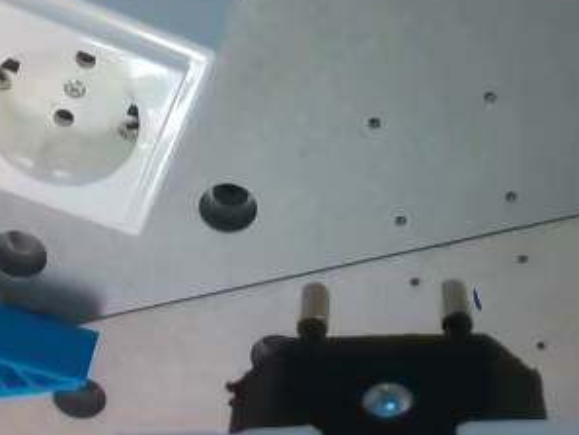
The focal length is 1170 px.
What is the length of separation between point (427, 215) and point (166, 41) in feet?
0.379

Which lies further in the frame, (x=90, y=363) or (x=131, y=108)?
(x=90, y=363)

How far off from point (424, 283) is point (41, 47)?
152mm

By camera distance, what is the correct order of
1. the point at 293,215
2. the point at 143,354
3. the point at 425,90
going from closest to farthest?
the point at 425,90 → the point at 293,215 → the point at 143,354

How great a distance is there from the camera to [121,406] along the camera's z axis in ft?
1.369

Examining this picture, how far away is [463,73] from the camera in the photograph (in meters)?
0.349

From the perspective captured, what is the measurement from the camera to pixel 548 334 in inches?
15.71

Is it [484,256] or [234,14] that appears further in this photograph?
[484,256]

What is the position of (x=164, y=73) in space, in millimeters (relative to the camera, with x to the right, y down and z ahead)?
(-31, -36, 298)

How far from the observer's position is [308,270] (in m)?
0.387

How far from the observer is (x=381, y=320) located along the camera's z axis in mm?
396

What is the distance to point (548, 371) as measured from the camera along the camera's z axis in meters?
0.407

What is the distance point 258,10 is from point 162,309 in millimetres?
109

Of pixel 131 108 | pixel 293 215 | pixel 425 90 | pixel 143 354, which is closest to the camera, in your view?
pixel 131 108

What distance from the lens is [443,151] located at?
1.191 ft

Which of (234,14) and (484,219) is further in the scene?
(484,219)

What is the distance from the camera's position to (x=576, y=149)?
0.362m

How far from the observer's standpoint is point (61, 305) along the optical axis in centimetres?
39.7

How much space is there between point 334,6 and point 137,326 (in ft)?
0.421

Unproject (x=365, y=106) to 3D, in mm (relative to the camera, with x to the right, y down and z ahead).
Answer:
(23, -33, 356)

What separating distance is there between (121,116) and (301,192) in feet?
0.233

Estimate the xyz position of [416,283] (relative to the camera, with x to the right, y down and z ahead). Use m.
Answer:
(0.041, 0.021, 0.388)

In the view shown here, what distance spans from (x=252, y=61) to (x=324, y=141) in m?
0.034
